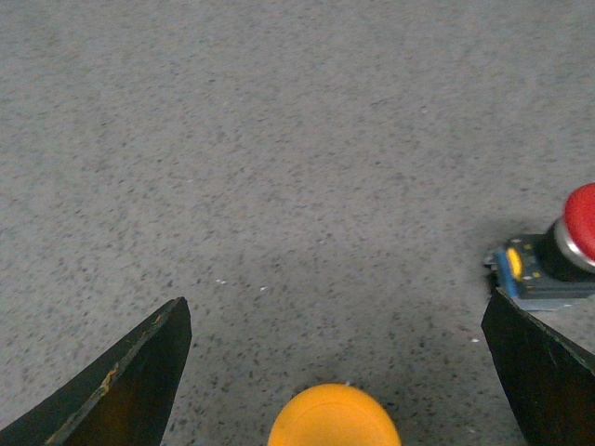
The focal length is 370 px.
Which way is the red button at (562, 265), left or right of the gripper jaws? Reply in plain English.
Right, I think.
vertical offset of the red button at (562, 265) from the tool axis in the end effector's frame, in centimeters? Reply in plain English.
Move 2.1 centimeters down.
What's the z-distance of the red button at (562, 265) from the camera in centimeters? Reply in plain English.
15.0 centimeters, roughly.
